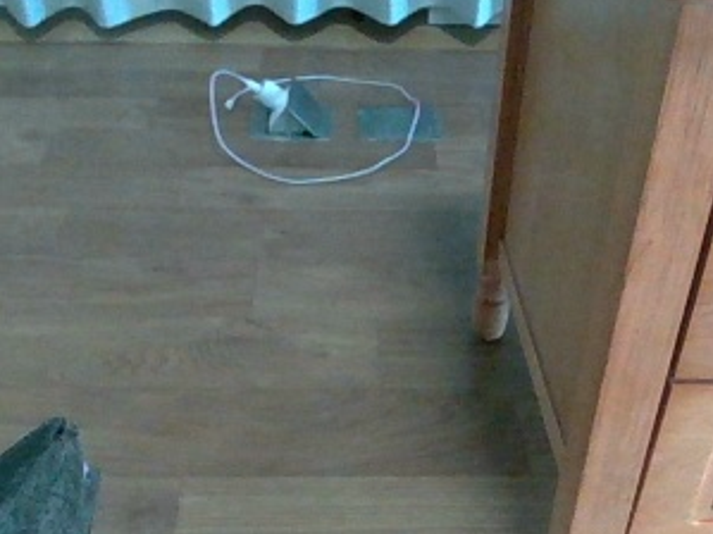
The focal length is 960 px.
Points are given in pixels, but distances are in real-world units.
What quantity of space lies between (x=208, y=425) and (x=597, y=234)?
465 mm

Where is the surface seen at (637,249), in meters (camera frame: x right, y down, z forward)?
(0.141, -0.009, 0.473)

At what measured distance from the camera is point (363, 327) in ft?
3.301

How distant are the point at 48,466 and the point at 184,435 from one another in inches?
31.45

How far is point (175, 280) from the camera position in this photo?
3.511ft

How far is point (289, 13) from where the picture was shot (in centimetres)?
166.7

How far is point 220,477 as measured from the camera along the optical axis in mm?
824

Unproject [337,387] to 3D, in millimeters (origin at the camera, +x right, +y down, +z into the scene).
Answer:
(-18, 117, 929)

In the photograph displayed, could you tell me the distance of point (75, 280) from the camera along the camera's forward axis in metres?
1.066

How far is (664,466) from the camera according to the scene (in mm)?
565

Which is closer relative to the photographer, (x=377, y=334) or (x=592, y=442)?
(x=592, y=442)

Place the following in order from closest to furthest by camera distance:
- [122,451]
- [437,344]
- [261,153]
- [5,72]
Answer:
[122,451], [437,344], [261,153], [5,72]

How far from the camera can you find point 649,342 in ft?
1.665

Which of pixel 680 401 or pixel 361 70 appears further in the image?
pixel 361 70

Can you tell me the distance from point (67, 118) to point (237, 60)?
0.334m

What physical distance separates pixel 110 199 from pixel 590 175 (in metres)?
0.801

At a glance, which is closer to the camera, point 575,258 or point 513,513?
point 575,258

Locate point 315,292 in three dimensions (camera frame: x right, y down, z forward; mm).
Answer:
(-44, 28, 1059)

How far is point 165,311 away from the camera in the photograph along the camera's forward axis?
1.023 metres

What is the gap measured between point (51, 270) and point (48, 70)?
0.609 metres

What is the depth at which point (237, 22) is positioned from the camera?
5.692ft

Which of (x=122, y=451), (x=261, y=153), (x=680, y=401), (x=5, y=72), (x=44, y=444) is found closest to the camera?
(x=44, y=444)

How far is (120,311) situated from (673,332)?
66.7cm
